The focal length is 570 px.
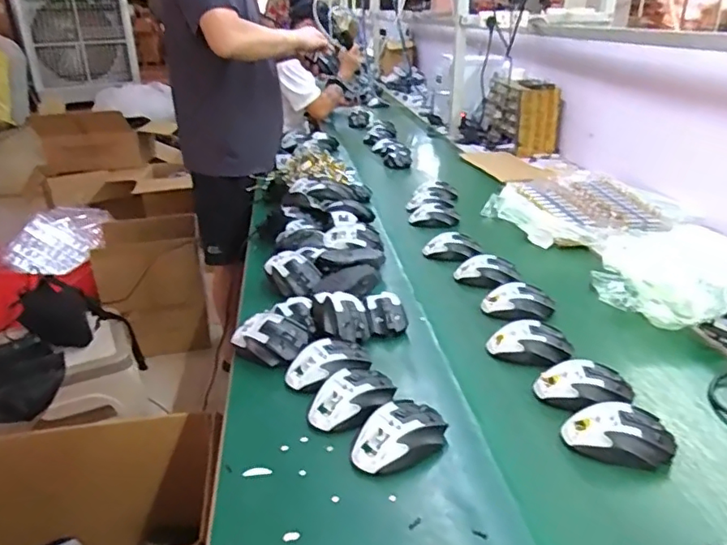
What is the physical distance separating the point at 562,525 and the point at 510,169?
1.261m

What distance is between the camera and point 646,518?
56.3 cm

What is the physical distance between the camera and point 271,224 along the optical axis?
120.9cm

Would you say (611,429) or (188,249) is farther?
(188,249)

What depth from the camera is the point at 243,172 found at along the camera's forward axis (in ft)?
5.802

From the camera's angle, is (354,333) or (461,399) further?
(354,333)

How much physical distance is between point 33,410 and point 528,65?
1.750 m

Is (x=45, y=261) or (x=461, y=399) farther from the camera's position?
(x=45, y=261)

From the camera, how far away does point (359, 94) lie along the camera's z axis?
2679mm

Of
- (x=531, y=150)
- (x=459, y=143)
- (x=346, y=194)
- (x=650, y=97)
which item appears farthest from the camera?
(x=459, y=143)

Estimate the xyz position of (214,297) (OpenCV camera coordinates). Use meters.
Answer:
(-0.567, 0.094, 2.177)

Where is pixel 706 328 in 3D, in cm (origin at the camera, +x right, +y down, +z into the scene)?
(50.7, 8.3, 84.6)

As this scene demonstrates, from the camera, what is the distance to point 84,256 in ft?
7.823

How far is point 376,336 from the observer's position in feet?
2.772

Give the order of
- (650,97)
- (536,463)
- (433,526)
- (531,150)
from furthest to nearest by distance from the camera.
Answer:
(531,150) > (650,97) > (536,463) > (433,526)

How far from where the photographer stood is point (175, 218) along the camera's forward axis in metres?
2.317

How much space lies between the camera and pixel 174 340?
7.226 feet

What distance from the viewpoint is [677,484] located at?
1.991 feet

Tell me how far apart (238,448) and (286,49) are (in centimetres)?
120.3

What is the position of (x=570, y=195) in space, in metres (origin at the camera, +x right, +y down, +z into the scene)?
(0.500, -0.187, 1.378)

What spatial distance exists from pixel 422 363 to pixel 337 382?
0.514ft

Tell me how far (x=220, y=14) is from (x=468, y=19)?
952 millimetres

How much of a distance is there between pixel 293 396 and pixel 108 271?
144.7 centimetres
